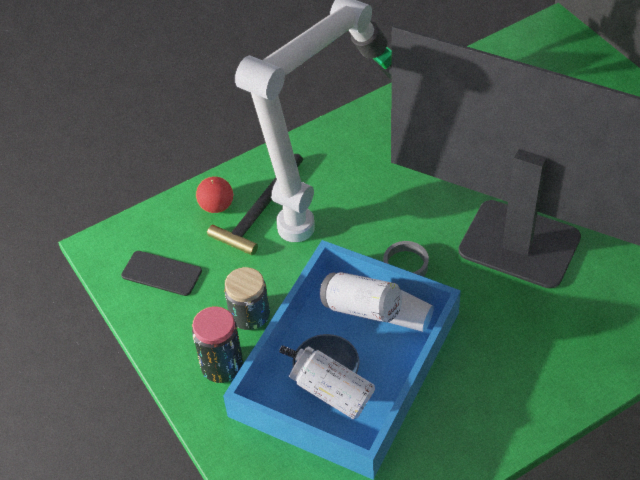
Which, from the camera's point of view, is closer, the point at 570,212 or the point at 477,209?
the point at 570,212

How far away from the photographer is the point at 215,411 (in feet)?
6.79

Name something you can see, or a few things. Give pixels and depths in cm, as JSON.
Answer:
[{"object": "jar", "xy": [247, 298], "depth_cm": 210.0}, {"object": "hammer", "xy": [247, 221], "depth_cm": 232.8}]

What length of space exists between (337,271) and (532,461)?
0.55m

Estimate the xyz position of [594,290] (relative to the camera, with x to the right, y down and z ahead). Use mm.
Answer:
(549, 101, 2205)

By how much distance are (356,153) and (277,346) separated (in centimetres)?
54.1

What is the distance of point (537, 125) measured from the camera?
2011 millimetres

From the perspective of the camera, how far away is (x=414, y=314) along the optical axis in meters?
2.11

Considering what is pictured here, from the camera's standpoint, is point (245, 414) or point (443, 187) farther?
point (443, 187)

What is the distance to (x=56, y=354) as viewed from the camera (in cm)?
305.1

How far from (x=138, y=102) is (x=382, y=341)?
5.928 feet

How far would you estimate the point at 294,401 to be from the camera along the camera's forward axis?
6.801 feet

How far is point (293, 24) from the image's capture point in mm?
3880

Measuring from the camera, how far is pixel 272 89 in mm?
1920

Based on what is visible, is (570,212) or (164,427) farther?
(164,427)

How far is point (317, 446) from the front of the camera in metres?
1.98

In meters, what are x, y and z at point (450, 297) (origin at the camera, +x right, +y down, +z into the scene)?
(0.251, 0.111, 2.118)

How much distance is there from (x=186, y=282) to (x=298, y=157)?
1.300 ft
